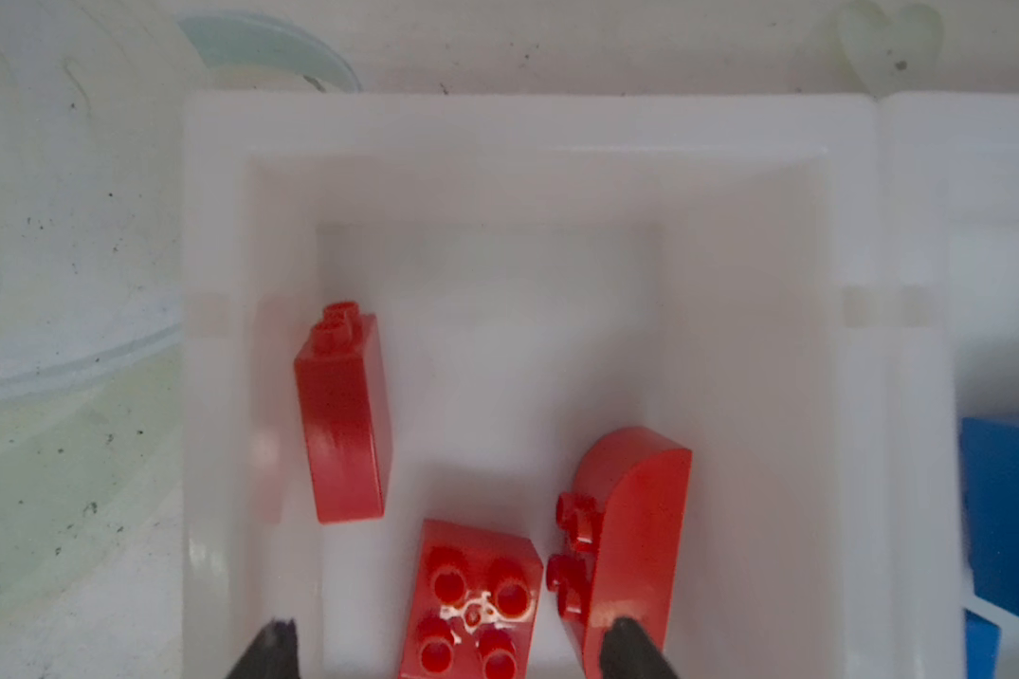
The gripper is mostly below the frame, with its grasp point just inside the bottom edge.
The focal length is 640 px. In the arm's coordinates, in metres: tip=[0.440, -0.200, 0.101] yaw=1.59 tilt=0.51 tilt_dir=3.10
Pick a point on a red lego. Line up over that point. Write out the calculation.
Red lego: at (466, 644)
Where the gripper would land: (447, 502)
Gap right in the picture ≈ 0.004 m
Gap up in the picture ≈ -0.029 m
Picture right, in the arm's axes = (cos(yaw), sin(yaw)) = (cos(1.59), sin(1.59)) = (-0.019, 1.000)
Picture up, in the arm's axes = (-sin(yaw), cos(yaw)) = (-1.000, -0.019)
Move = gap right · picture right + gap up · picture up = 0.004 · (-0.019, 1.000) + (-0.029) · (-1.000, -0.019) = (0.029, 0.005) m
Goal = tip + move = (0.440, -0.200) + (0.029, 0.005) = (0.469, -0.195) m
Length of the move = √(0.029² + 0.005²) = 0.029 m
Lined up before the move (within 0.02 m)? 0.029 ≥ 0.02, so no
